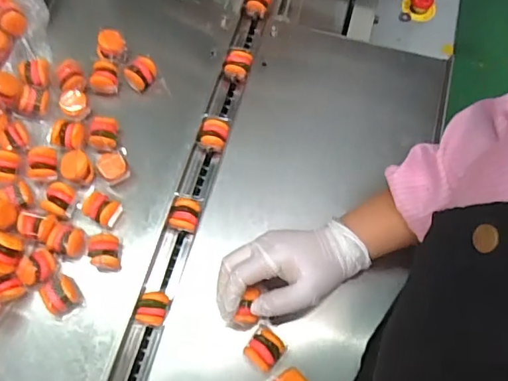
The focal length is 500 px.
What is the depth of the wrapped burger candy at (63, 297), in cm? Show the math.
Edge pixels: (49, 279), (70, 311)
Actual size ≈ 3.7 cm
Apparent size = sqrt((70 - 49)^2 + (311 - 279)^2) = 38 px
Distance from the camera = focal length * actual size / apparent size = 500 * 3.7 / 38 = 48.7 cm
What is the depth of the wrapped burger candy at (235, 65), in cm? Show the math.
Edge pixels: (241, 48), (231, 80)
Actual size ≈ 4.2 cm
Apparent size = sqrt((241 - 231)^2 + (80 - 48)^2) = 34 px
Distance from the camera = focal length * actual size / apparent size = 500 * 4.2 / 34 = 61.8 cm
